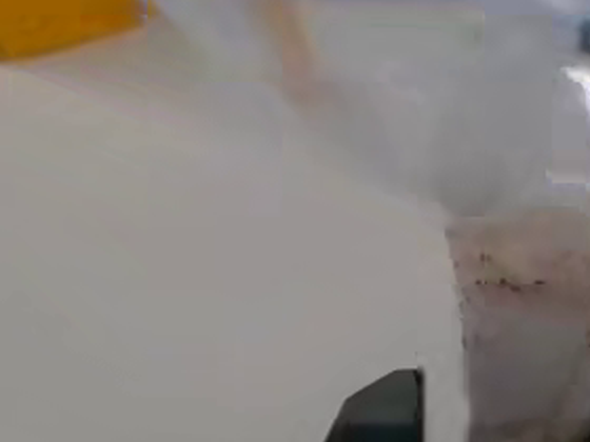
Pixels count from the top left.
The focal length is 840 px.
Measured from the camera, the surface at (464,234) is 0.06 metres away.
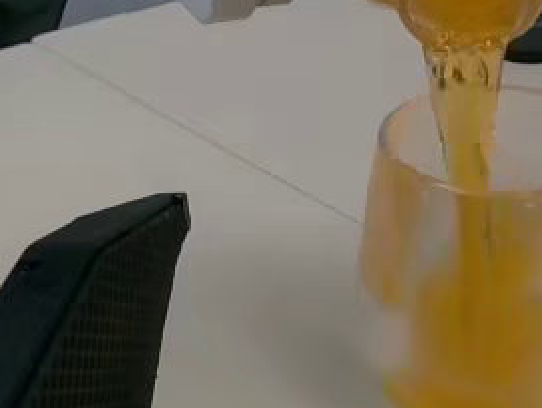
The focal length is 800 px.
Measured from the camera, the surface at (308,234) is 0.43 metres away.
